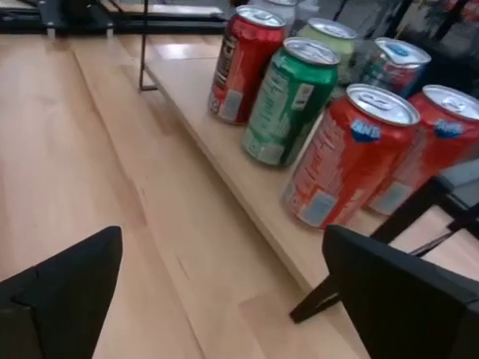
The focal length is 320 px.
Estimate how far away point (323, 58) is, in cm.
28.0
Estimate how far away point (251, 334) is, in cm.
26.7
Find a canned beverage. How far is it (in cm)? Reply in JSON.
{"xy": [365, 131], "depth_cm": 22.6}
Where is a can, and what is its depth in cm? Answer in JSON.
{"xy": [454, 115], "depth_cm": 25.6}
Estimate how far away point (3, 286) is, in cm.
6.5
